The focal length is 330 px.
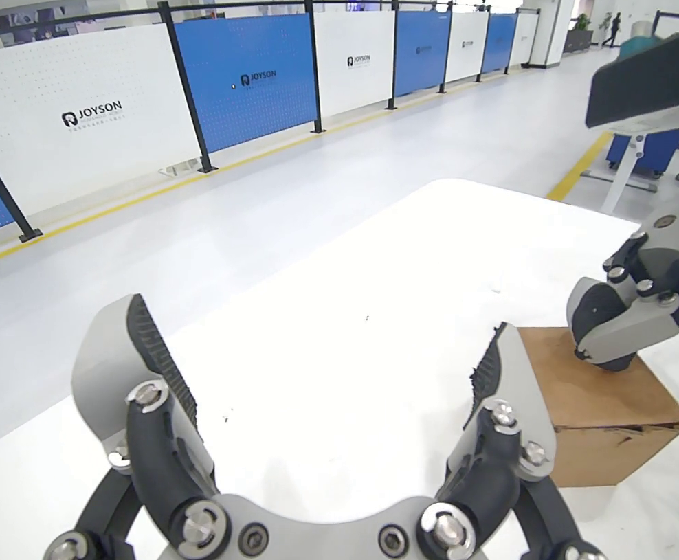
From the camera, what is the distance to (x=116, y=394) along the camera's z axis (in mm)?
74

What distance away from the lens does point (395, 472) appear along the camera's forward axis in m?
0.229

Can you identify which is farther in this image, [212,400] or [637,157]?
[637,157]

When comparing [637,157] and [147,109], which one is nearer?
[637,157]

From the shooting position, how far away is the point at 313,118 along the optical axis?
365.5cm

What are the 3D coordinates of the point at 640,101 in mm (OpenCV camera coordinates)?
(149, -89, 165)

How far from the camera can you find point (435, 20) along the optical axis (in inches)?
167.90

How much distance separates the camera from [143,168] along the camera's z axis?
100.46 inches

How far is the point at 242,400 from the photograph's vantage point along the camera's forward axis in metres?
0.282

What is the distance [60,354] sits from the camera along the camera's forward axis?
4.015 feet

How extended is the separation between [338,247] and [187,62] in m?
2.874

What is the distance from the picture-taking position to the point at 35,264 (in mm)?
1778

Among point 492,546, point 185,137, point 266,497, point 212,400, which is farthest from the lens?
point 185,137

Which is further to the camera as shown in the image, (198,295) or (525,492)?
(198,295)

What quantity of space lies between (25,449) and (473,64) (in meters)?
6.194

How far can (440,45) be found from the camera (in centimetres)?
448.4

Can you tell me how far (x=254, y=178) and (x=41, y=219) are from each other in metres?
1.530

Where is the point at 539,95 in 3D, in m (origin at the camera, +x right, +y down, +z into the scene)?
(2.599, -2.400, 4.475)

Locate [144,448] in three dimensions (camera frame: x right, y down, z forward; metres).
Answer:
(-0.041, 0.035, 0.063)

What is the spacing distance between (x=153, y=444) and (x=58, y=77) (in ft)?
9.467

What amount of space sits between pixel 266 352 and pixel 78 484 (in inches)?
7.38

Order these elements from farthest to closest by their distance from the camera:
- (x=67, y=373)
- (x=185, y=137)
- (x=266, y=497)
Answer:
(x=185, y=137) > (x=67, y=373) > (x=266, y=497)

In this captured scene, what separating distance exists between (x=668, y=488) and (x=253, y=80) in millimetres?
3538
